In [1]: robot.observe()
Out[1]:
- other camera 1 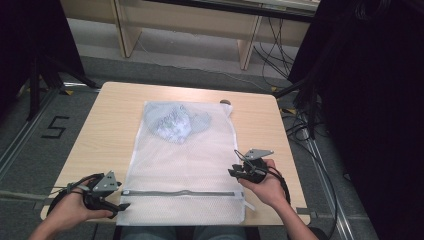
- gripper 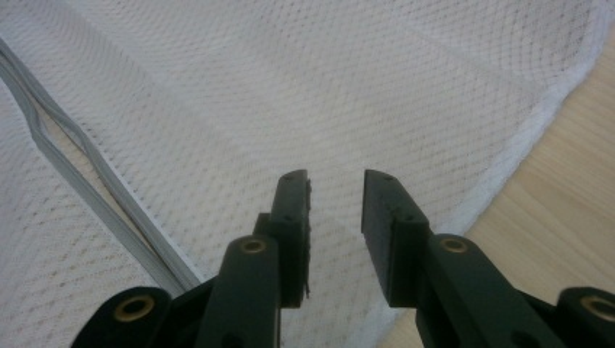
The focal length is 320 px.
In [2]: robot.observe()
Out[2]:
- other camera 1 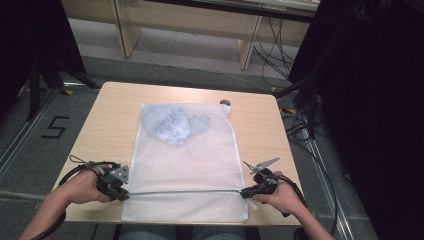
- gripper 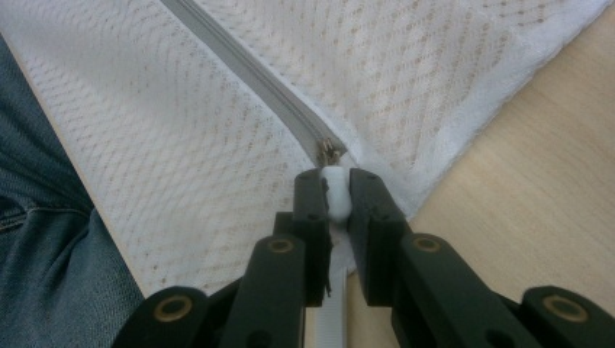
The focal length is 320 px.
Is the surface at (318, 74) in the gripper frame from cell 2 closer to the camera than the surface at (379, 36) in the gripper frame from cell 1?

yes

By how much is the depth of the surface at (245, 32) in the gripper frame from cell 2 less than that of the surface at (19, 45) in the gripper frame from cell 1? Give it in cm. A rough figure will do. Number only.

7

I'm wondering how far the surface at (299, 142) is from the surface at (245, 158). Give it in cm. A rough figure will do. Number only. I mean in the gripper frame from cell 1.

3

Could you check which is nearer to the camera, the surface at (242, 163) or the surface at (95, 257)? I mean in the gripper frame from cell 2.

surface at (242, 163)

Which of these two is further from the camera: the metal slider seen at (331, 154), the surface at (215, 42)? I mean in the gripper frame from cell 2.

surface at (215, 42)

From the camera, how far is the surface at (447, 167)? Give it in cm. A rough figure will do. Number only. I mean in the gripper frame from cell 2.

12

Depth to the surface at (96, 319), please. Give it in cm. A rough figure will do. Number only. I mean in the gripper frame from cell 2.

19

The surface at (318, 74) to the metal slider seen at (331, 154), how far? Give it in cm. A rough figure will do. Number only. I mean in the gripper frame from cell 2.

4

